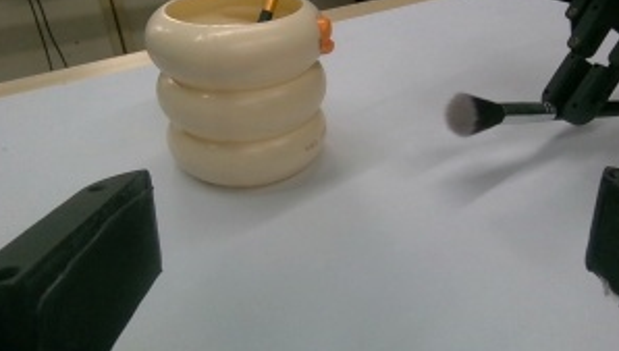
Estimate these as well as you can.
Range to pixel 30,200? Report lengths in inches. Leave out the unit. 10.9
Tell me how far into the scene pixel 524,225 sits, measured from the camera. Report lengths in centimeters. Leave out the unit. 24.7
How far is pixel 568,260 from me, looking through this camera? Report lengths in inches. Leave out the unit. 8.9
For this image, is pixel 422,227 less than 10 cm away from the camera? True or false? False.
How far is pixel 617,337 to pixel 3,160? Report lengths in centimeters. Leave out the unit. 37.0
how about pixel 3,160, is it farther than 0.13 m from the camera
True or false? True.
